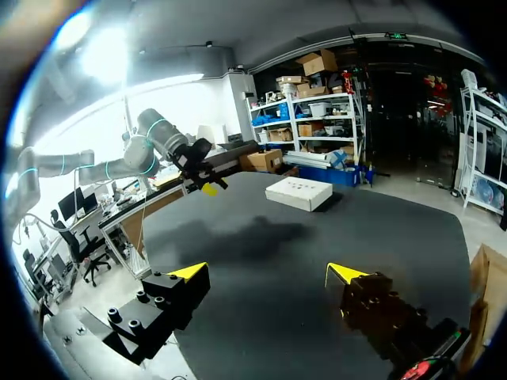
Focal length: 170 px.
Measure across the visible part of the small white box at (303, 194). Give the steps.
Real size ≈ 23.2 cm
Edges: (266, 188), (328, 199)
Size in the image = √((328 − 266)² + (199 − 188)²) = 63 px
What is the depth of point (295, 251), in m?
0.37
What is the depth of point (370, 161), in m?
2.30
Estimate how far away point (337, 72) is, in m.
1.81
